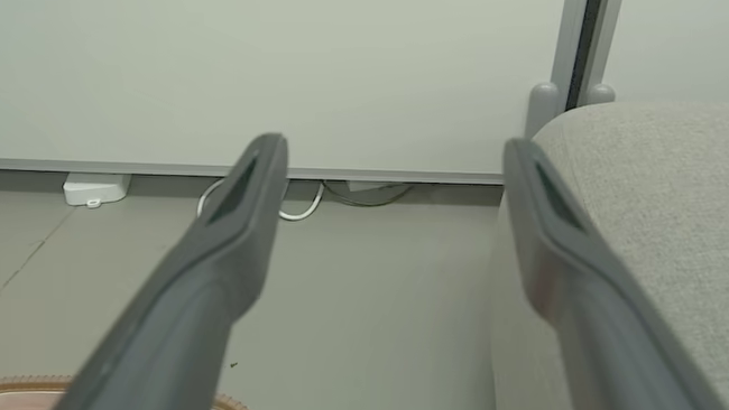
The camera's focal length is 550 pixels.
camera to the surface at (86, 278) distance pls
Give it in meters. A rough figure will do. Digits only.
Answer: 0.80
the surface at (192, 48) vs the surface at (27, 170), which is further away
Answer: surface at (27, 170)
From the viewpoint of this shot, is the surface at (400, 290) under 0.4 m away? Yes or no?
Answer: No
Estimate the distance between the camera and the surface at (398, 44). Give it in meters. A rough figure will do. Digits only.
Answer: 0.73
Tell me how far into the scene the surface at (688, 240) sits, measured from the camera. Give it in meters. A rough figure will do. Digits only.
Answer: 0.32
